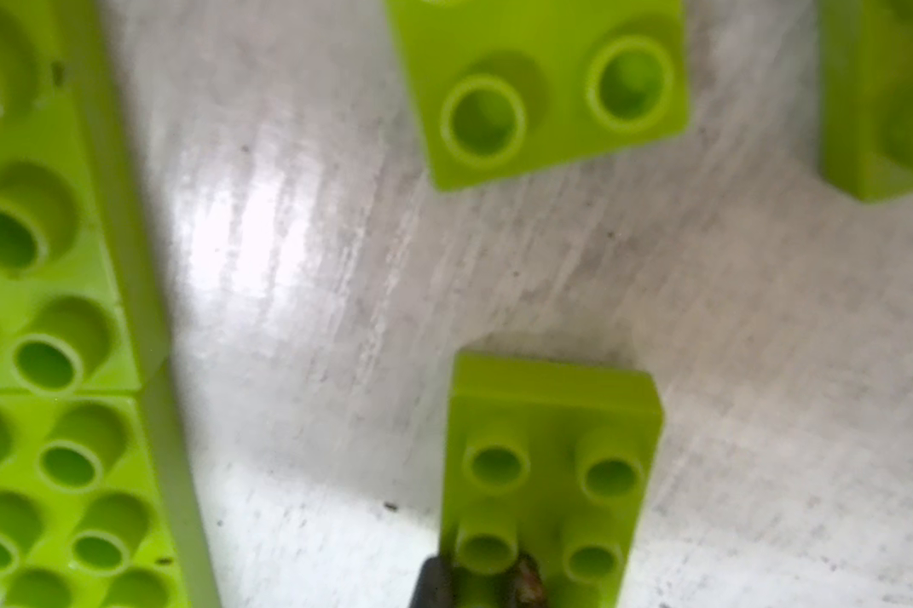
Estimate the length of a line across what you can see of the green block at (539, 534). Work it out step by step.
Actual size ≈ 3.1 cm
Opposite edges: (442, 523), (631, 545)
Size in the image = √((631 - 442)² + (545 - 523)²) = 190 px
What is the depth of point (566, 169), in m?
0.083
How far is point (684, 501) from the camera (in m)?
0.111
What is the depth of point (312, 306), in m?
0.089
